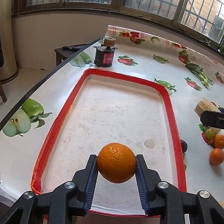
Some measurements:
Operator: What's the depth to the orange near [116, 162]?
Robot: The camera is 4 in from the orange near [116, 162].
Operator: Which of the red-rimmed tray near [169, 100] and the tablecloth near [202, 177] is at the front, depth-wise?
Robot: That would be the tablecloth.
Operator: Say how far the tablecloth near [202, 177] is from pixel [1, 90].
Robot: Just about 66 in.
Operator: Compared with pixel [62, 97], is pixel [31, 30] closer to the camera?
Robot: no
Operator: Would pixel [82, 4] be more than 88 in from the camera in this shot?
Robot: no
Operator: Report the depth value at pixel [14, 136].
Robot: Pixel [14, 136] sits about 7 in away.
